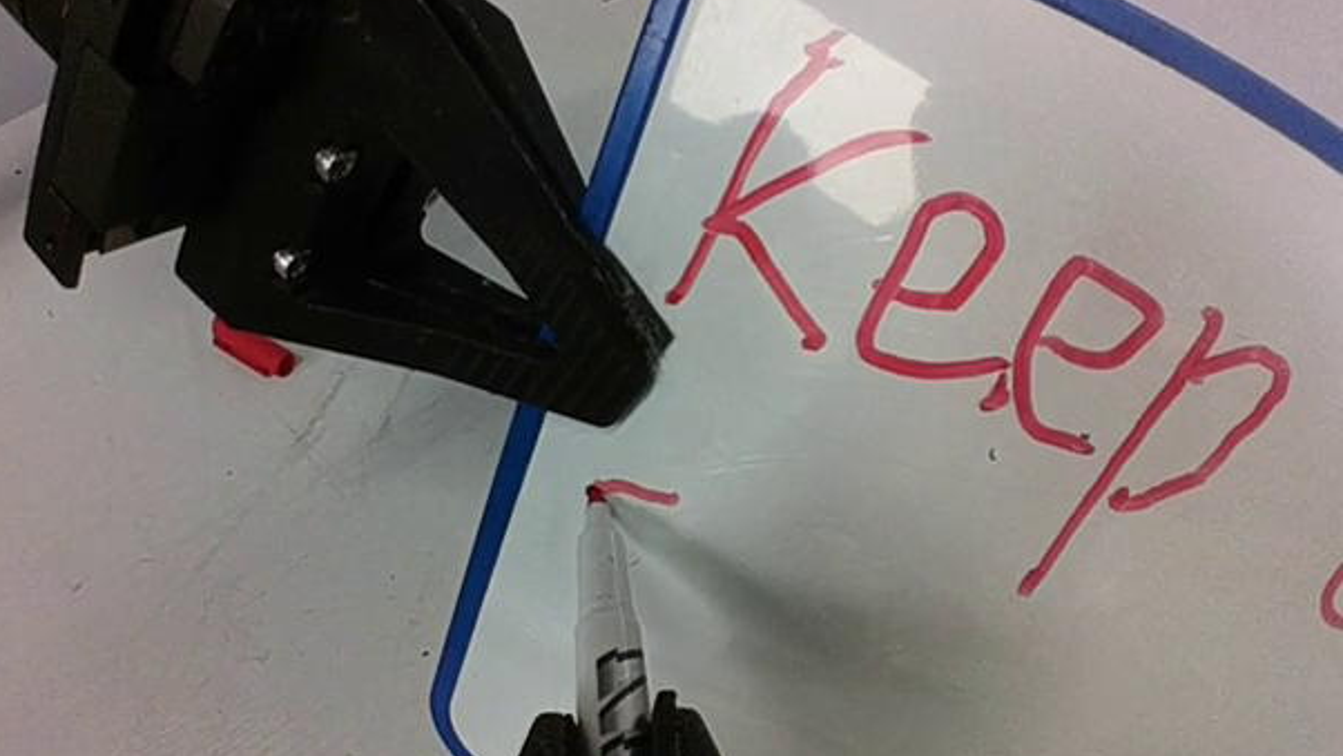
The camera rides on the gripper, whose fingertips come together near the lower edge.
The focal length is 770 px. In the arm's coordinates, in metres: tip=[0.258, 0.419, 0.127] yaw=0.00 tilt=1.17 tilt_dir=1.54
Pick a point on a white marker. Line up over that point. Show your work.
White marker: at (610, 636)
Going straight down, the gripper lands at: (629, 747)
Offset right in the picture ≈ -0.002 m
Offset up in the picture ≈ 0.016 m
Picture right, in the arm's axes = (cos(yaw), sin(yaw)) = (cos(0.00), sin(0.00)) = (1.000, 0.000)
Picture up, in the arm's axes = (-sin(yaw), cos(yaw)) = (0.000, 1.000)
Move = offset right × picture right + offset up × picture up = -0.002 × (1.000, 0.000) + 0.016 × (0.000, 1.000) = (-0.002, 0.016) m
New position = tip + move = (0.258, 0.419) + (-0.002, 0.016) = (0.256, 0.435) m
Length of the move = √((-0.002)² + 0.016²) = 0.016 m
Lined up to begin with (within 0.02 m)? 0.016 < 0.02, so yes
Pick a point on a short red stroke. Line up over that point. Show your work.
Short red stroke: at (648, 493)
Going straight down, the gripper lands at: (629, 747)
Offset right in the picture ≈ 0.005 m
Offset up in the picture ≈ 0.048 m
Picture right, in the arm's axes = (cos(yaw), sin(yaw)) = (cos(0.00), sin(0.00)) = (1.000, 0.000)
Picture up, in the arm's axes = (-sin(yaw), cos(yaw)) = (0.000, 1.000)
Move = offset right × picture right + offset up × picture up = 0.005 × (1.000, 0.000) + 0.048 × (0.000, 1.000) = (0.005, 0.048) m
New position = tip + move = (0.258, 0.419) + (0.005, 0.048) = (0.263, 0.467) m
Length of the move = √(0.005² + 0.048²) = 0.048 m
Lined up to begin with (within 0.02 m)? 0.048 ≥ 0.02, so no
